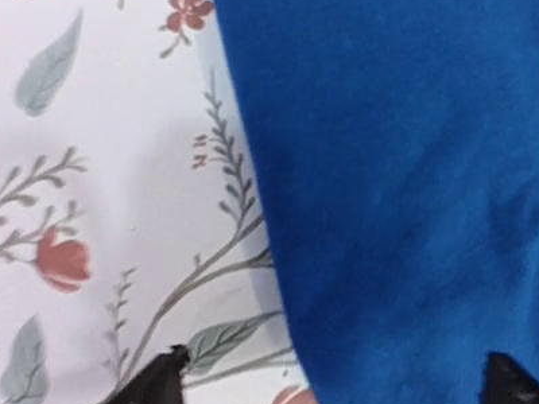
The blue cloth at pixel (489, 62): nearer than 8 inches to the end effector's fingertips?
yes
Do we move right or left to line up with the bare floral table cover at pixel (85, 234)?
left
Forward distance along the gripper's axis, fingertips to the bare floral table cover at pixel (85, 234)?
2.2 centimetres in the pointing direction.
